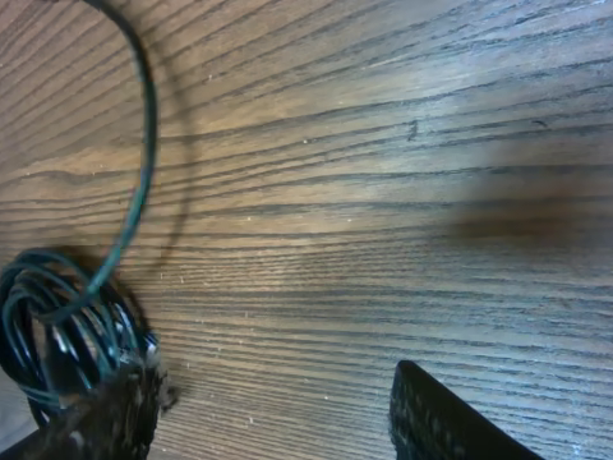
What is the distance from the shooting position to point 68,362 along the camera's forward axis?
0.210 metres

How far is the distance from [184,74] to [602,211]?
0.482ft

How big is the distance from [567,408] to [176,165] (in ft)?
0.530

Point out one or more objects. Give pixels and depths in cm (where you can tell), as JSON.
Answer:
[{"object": "single strand", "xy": [150, 118]}, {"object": "coil", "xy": [68, 335], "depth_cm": 20.7}]

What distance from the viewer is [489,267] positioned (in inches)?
5.09

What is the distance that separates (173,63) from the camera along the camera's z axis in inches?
6.41

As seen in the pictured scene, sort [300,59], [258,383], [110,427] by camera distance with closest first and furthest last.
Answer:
[110,427] < [300,59] < [258,383]

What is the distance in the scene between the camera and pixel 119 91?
178 millimetres

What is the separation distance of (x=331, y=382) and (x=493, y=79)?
118 millimetres

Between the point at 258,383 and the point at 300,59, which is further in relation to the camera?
the point at 258,383

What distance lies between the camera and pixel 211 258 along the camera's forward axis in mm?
174

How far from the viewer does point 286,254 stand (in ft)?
0.520

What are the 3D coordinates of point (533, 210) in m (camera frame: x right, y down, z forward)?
(0.064, -0.006, 0.121)

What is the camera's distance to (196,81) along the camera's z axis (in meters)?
0.160

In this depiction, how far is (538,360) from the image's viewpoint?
0.129 meters

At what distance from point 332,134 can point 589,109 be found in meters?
0.071

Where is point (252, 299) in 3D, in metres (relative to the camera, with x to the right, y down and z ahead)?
(-0.023, 0.029, 0.170)

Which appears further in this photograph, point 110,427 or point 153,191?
point 153,191
